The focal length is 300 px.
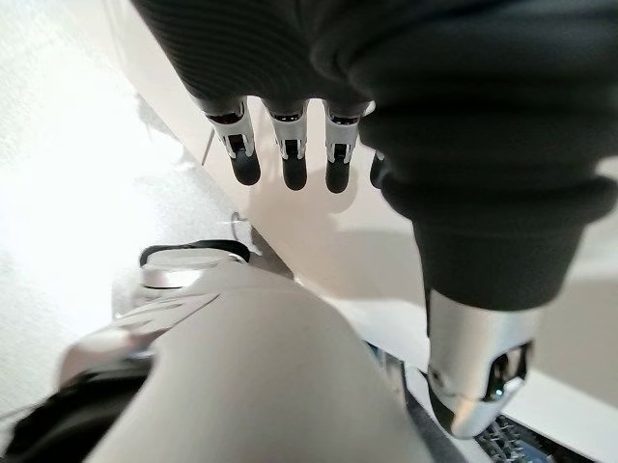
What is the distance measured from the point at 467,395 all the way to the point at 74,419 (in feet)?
0.56

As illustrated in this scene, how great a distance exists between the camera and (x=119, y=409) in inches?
5.63

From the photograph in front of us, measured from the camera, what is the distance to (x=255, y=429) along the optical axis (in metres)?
0.11

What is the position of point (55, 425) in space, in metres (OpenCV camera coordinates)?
(-0.120, 0.082, 0.139)

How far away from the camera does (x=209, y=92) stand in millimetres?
97

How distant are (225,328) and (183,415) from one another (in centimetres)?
5.2

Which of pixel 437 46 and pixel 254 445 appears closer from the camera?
pixel 437 46

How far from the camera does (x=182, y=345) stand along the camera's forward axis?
0.15 m

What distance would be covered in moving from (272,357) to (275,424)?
34 millimetres

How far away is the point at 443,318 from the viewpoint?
0.08m

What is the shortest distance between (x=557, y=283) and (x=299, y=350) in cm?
11.2

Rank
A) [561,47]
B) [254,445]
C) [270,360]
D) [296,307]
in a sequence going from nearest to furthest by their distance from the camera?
[561,47]
[254,445]
[270,360]
[296,307]

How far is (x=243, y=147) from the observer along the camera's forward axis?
0.513ft

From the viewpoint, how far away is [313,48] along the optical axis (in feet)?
0.20

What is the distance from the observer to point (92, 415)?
14.2 cm

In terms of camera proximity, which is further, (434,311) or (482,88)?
(434,311)

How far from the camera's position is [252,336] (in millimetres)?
153

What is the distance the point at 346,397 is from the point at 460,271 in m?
0.09

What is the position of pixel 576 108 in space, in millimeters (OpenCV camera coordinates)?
(40, -21, 46)

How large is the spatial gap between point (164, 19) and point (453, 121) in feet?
0.22

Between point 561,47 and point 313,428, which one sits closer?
point 561,47

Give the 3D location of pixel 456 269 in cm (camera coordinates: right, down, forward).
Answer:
(3.1, 0.5, 6.7)

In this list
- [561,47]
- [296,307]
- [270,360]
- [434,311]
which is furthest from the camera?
[296,307]
